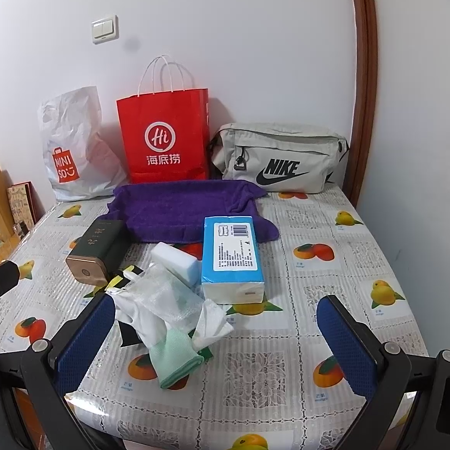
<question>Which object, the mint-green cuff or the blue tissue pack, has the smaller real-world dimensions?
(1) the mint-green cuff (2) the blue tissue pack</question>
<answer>1</answer>
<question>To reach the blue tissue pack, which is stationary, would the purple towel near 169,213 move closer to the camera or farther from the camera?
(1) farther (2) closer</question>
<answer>2</answer>
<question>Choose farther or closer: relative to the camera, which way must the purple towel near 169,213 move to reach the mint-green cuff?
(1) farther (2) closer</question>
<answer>2</answer>
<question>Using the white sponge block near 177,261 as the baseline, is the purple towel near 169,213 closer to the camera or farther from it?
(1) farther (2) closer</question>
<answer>1</answer>
